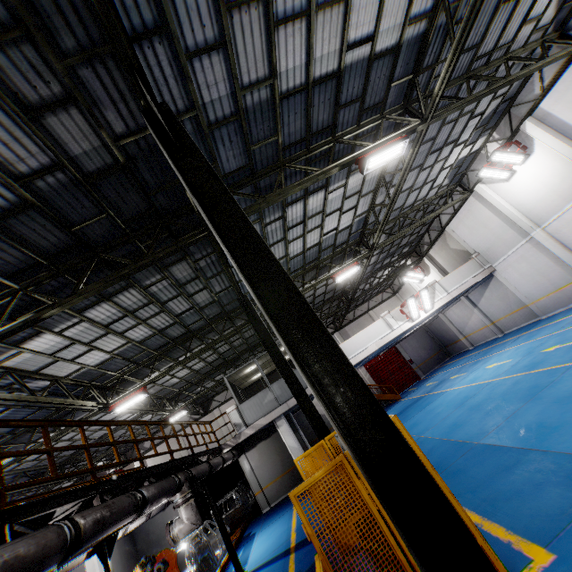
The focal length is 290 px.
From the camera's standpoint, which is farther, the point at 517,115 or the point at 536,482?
the point at 517,115

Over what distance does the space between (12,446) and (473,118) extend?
25.7 metres

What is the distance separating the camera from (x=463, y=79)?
9.95 metres

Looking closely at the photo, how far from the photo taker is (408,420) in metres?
15.1

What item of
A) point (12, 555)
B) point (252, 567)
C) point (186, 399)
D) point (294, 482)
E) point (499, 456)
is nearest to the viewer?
point (12, 555)

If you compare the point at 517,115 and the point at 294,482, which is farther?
the point at 294,482

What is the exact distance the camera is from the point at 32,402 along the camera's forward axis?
9.34 m

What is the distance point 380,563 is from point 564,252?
682 inches

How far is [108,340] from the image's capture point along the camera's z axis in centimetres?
1102

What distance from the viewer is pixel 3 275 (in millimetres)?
6688

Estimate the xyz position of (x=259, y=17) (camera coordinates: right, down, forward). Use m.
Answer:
(-0.50, -5.10, 5.43)

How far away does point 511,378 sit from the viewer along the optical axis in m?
10.9

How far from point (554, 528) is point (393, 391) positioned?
81.4 feet

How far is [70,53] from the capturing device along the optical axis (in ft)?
14.6

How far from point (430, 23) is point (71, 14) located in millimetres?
8221

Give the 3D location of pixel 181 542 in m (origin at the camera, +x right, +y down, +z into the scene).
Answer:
(-4.00, 9.88, 11.00)

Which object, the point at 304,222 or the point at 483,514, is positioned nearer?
the point at 483,514

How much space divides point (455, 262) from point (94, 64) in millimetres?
23228

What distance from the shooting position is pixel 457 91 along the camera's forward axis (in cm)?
1055

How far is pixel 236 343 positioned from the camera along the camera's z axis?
1919 centimetres

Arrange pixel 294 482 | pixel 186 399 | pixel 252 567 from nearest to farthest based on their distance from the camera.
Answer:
1. pixel 252 567
2. pixel 294 482
3. pixel 186 399

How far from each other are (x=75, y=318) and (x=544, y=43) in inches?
763

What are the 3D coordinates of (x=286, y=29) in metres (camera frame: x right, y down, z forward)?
(0.01, -5.23, 5.84)
